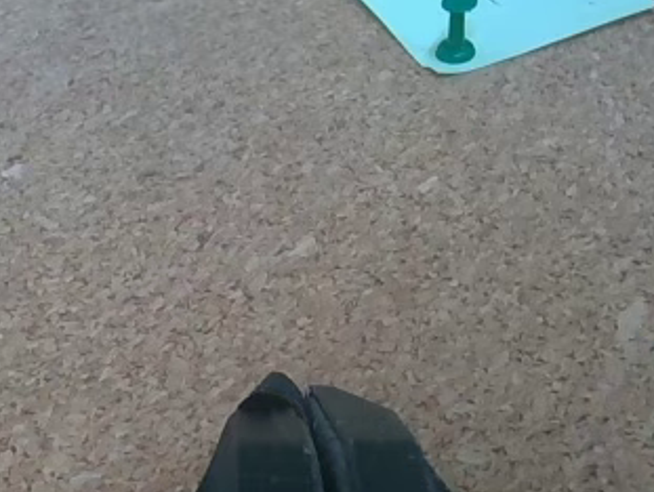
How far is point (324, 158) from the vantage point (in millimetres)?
150

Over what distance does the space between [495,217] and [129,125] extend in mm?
73

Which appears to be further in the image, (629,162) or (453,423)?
(629,162)

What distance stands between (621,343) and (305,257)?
0.047 metres

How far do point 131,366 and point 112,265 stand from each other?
0.074 ft

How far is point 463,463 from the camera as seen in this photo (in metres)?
0.102

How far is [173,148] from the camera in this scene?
155 millimetres

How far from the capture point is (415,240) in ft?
0.436

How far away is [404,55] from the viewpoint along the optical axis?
0.175 meters

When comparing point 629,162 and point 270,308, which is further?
point 629,162

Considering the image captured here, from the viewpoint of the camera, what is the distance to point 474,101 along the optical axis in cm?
16.0

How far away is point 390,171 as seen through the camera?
0.146 meters

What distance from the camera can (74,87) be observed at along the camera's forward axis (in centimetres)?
17.4

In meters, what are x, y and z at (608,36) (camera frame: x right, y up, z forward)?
(0.055, 0.041, 0.175)

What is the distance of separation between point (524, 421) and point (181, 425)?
45 mm

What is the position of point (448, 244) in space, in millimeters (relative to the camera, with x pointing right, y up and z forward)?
(19, 0, 132)

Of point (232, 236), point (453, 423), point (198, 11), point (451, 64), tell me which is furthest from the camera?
point (198, 11)

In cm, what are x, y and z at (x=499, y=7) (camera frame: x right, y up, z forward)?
(3.6, 5.0, 18.6)

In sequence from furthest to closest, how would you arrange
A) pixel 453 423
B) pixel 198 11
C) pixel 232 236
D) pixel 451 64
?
1. pixel 198 11
2. pixel 451 64
3. pixel 232 236
4. pixel 453 423

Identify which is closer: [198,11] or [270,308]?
[270,308]

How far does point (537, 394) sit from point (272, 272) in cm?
4.4

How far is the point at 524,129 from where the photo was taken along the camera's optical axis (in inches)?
6.04

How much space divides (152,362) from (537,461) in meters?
0.054
